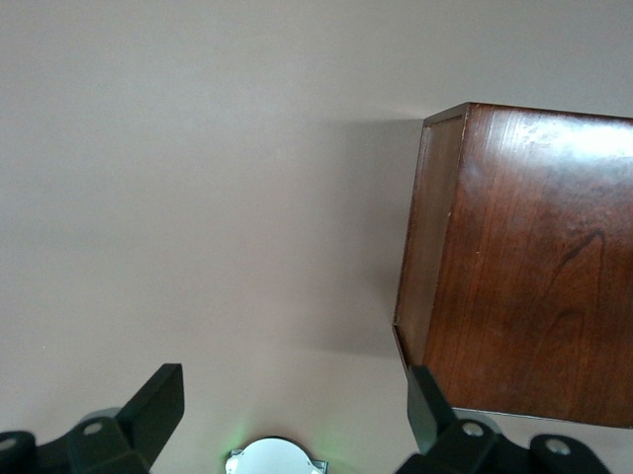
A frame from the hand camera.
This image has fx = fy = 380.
<question>How far from the camera would you say the box at (x=525, y=266) is? Round it.</question>
<answer>41 centimetres.</answer>
<question>Camera distance of the spot at (x=250, y=410)? Round it.</question>
<answer>71 centimetres.</answer>
<question>closest to cam between the spot at (x=140, y=127) and the spot at (x=504, y=274)?</question>
<answer>The spot at (x=504, y=274).</answer>
<question>Guess how far the spot at (x=224, y=30) is from the lens. Round it.</question>
<answer>57 centimetres.</answer>
<question>is the spot at (x=545, y=166) closer than 65 centimetres to the camera
(yes/no)</question>
<answer>Yes.</answer>
<question>Check whether the distance from the camera to the spot at (x=264, y=79) is below 30 centimetres. (yes/no)</question>
<answer>No.</answer>
